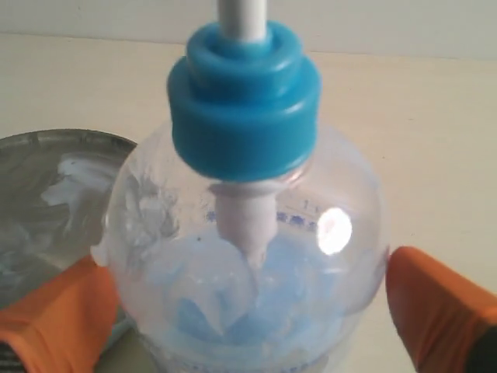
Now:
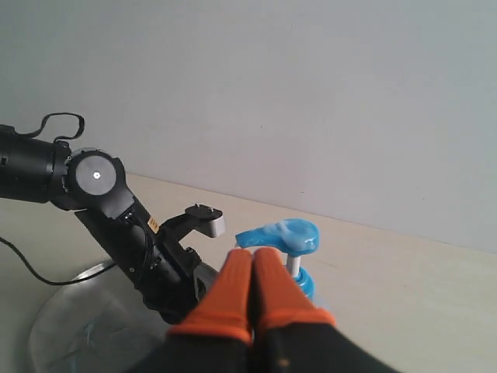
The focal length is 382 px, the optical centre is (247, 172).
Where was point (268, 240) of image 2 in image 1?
moved
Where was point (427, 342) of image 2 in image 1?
[457, 188]
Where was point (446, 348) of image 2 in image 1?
[485, 191]
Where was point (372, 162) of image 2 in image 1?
out of view
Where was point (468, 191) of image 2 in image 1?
out of view
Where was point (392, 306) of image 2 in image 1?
[399, 149]
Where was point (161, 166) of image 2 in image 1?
[38, 13]
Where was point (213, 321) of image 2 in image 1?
on the gripper
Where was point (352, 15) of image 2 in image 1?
out of view
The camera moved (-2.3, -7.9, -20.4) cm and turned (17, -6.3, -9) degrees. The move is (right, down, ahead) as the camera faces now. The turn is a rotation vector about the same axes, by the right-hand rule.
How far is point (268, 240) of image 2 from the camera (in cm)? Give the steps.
In image 1: it moved, so can't triangulate
Estimated depth ≈ 26.0 cm
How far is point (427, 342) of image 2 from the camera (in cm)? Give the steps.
In image 1: (457, 188)
Lens distortion: small
Without the rotation = (457, 188) rotated by (-17, 6.3, 9) degrees = (519, 355)
Parallax in x = 519 − 427 = 92 px
Pixels from centre = 519 − 247 = 272 px
Depth = (focal length × move right − pixels from centre × move ahead) / parallax = (382 × (-2.3) − 272 × (-20.4)) / 92 = (-878.6 − (-5548.8)) / 92 = 4670.2 / 92 = 50.8 cm
